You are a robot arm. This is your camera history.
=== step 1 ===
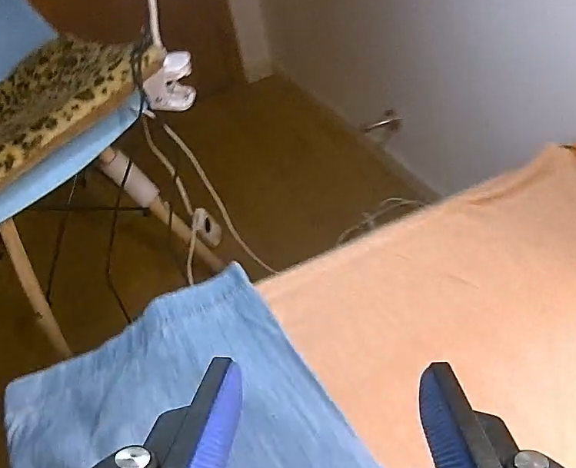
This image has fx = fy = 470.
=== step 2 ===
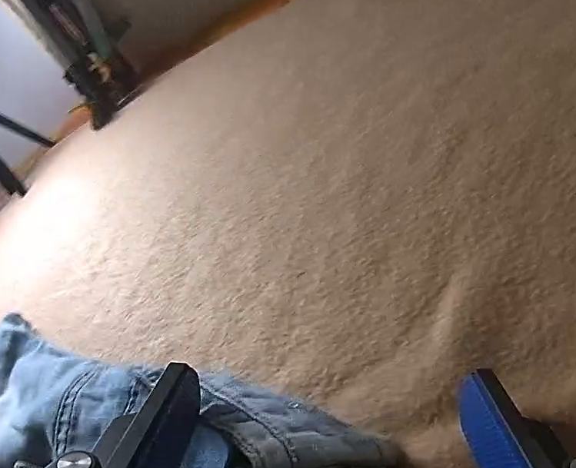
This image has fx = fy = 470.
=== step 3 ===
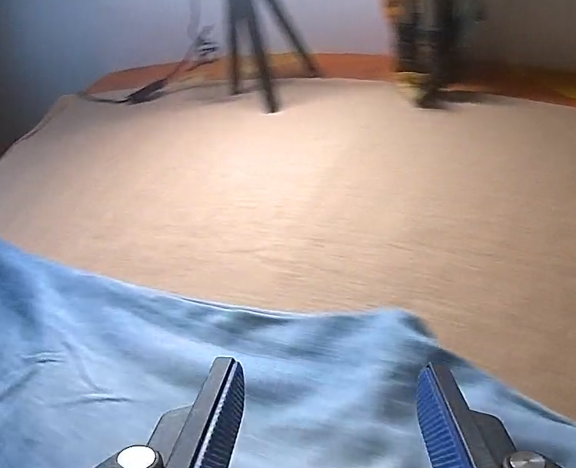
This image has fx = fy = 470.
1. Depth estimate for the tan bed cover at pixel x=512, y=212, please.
Approximately 32.4 centimetres.
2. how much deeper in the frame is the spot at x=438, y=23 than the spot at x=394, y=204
Approximately 7.9 centimetres.
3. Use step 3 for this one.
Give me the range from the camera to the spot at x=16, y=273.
Approximately 41.1 centimetres.
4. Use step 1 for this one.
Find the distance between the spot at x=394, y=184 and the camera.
Approximately 90.0 centimetres.
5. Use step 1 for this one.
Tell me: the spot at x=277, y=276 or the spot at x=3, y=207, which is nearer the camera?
The spot at x=277, y=276.
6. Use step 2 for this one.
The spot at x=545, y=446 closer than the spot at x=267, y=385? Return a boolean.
True
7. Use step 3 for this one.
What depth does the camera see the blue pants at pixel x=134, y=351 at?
Approximately 30.8 centimetres.
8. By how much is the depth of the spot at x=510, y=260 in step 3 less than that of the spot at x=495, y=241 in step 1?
6.1 centimetres.
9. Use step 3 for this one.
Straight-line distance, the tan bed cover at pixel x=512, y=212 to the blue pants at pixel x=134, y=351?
Approximately 28.8 centimetres.
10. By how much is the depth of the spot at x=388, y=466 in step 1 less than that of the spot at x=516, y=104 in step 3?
17.1 centimetres.
